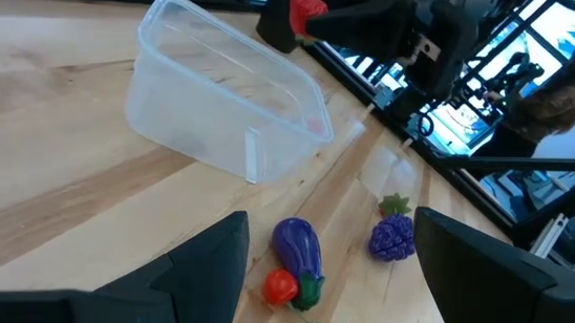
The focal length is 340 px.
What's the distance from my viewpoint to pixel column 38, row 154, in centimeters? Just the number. 22.4
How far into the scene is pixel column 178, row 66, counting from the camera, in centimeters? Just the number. 23.1
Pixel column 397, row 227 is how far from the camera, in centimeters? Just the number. 36.7
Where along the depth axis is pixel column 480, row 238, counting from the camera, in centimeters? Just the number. 7.9
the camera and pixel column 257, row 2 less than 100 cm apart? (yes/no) Yes
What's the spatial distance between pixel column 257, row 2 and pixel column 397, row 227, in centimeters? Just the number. 54.9
